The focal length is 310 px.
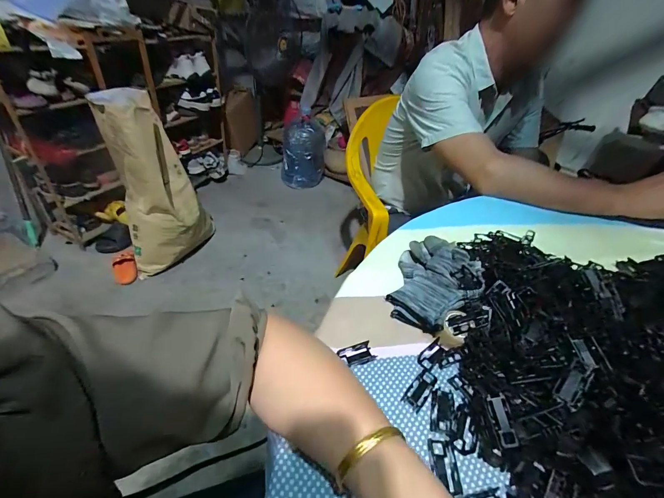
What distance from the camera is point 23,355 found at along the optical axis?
14.9 cm

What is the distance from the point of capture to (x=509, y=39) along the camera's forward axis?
2.439 feet

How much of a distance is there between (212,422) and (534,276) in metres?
0.369

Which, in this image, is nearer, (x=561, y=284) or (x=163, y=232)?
(x=561, y=284)

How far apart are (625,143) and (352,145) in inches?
60.55

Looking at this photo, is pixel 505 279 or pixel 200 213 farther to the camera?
pixel 200 213

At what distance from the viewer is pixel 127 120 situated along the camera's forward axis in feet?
3.911

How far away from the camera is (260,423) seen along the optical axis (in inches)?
39.78

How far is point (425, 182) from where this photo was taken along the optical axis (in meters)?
0.965

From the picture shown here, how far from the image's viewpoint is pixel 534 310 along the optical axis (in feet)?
1.063

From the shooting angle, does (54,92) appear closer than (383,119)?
No

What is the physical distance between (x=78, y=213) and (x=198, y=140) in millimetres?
825

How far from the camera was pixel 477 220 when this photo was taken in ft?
1.877

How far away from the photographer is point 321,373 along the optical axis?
0.254 m

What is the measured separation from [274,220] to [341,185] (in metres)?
0.746

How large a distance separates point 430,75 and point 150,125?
109.8 cm

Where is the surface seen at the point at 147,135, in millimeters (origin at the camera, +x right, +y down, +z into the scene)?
(-743, -457, 1250)

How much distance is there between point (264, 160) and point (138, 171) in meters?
1.563

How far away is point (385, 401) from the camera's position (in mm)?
293

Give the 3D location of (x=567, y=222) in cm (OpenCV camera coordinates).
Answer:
(44.5, -5.1, 58.5)

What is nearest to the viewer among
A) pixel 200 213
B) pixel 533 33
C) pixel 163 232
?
pixel 533 33

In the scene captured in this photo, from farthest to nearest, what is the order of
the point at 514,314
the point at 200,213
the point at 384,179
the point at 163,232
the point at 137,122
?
the point at 200,213 > the point at 163,232 > the point at 137,122 > the point at 384,179 > the point at 514,314

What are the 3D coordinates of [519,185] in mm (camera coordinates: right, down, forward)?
(375, -128, 620)
